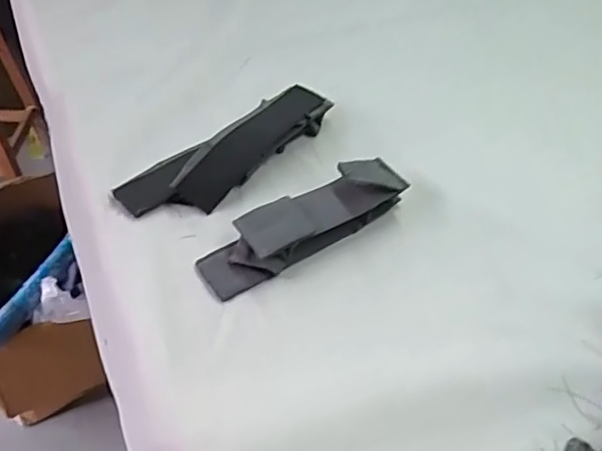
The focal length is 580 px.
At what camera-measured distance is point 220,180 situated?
516 millimetres

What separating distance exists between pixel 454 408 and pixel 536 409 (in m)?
0.057

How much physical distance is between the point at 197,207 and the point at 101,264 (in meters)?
0.094

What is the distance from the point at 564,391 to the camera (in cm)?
40.2

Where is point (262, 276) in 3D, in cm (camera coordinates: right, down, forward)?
(-3.0, 4.0, 45.8)

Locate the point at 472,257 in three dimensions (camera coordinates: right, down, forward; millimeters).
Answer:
(139, 26, 470)

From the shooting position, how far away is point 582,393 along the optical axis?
401 millimetres

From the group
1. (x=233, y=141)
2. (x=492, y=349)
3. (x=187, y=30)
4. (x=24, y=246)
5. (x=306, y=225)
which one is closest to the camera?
(x=492, y=349)

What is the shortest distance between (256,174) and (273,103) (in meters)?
0.087

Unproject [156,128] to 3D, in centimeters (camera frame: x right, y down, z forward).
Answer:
(-14.6, -9.8, 58.9)

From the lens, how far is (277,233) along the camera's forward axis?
1.507 feet

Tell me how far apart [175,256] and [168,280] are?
0.083 ft

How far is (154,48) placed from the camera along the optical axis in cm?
70.4

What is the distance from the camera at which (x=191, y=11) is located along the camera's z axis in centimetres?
78.4

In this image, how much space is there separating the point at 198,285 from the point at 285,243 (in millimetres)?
75

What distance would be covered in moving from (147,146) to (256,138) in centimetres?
10.9

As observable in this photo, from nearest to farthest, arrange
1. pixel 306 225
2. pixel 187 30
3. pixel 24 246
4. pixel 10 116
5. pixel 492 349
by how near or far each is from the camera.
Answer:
pixel 492 349
pixel 306 225
pixel 187 30
pixel 24 246
pixel 10 116

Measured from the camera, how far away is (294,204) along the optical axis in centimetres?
47.8

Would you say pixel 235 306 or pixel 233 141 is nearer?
pixel 235 306

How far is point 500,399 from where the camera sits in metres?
0.394

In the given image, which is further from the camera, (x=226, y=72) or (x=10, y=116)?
(x=10, y=116)

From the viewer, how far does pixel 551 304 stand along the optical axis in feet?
1.480
